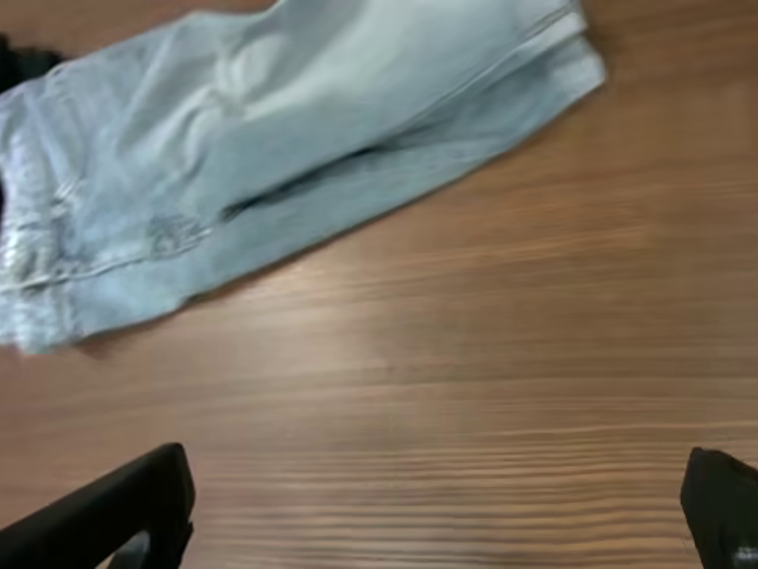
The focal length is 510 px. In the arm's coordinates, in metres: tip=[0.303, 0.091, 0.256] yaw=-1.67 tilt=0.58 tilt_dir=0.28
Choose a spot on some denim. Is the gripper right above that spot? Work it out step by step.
Denim: pixel (209, 144)
Spot straight below the gripper: (542, 372)
Error right in the picture ≈ -0.256 m
Error up in the picture ≈ 0.176 m
Picture right, in the arm's axes = (cos(yaw), sin(yaw)) = (cos(-1.67), sin(-1.67)) = (-0.099, -0.995)
Picture up, in the arm's axes = (-sin(yaw), cos(yaw)) = (0.995, -0.099)
Move = error right · picture right + error up · picture up = -0.256 · (-0.099, -0.995) + 0.176 · (0.995, -0.099) = (0.200, 0.237) m
Target = tip + move = (0.303, 0.091) + (0.200, 0.237) = (0.503, 0.328) m
Distance to move = √(0.200² + 0.237²) = 0.310 m
Lined up (within 0.02 m)? 0.310 ≥ 0.02, so no
